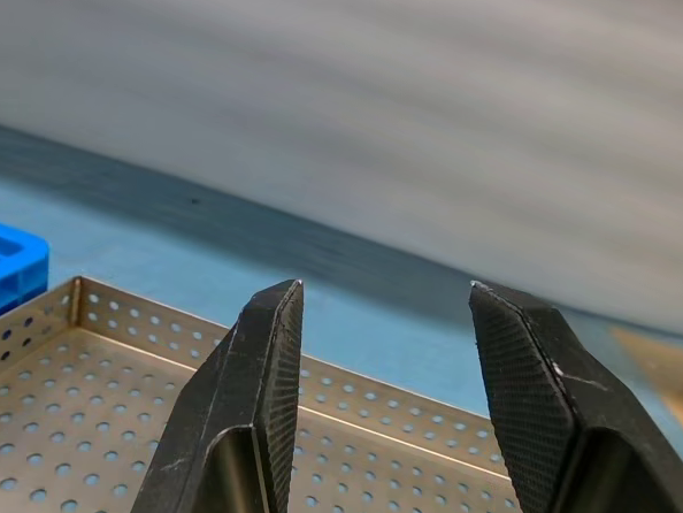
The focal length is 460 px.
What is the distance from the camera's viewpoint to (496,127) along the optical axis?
53.5 centimetres

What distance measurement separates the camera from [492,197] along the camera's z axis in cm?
56.9

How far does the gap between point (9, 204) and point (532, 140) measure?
0.571 m

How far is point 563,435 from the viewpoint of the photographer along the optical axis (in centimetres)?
6.3

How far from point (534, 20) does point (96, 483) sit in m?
0.561

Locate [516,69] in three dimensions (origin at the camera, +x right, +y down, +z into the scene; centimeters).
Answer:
(19.7, -21.0, 50.8)

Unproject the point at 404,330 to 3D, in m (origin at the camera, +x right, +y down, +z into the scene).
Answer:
(0.060, 0.071, 0.436)

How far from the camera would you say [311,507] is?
24.3cm

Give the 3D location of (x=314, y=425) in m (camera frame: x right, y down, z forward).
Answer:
(-0.018, 0.110, 0.299)

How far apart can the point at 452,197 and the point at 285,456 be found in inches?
20.98

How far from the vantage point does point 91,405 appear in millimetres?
260

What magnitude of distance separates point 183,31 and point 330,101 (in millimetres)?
195

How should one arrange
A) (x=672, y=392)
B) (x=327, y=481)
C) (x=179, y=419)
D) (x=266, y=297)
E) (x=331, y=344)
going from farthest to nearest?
1. (x=672, y=392)
2. (x=331, y=344)
3. (x=327, y=481)
4. (x=266, y=297)
5. (x=179, y=419)

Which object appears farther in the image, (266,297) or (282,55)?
(282,55)

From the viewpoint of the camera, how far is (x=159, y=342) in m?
0.310

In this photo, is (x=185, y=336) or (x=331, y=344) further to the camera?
(x=331, y=344)

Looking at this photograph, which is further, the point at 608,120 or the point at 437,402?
the point at 608,120

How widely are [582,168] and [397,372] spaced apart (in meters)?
0.359

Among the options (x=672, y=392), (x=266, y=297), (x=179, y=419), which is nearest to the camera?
(x=179, y=419)

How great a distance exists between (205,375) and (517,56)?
542 mm

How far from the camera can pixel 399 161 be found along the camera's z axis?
0.564 m

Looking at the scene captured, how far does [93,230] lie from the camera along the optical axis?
1.442 ft

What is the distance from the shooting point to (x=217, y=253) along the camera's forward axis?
18.47 inches
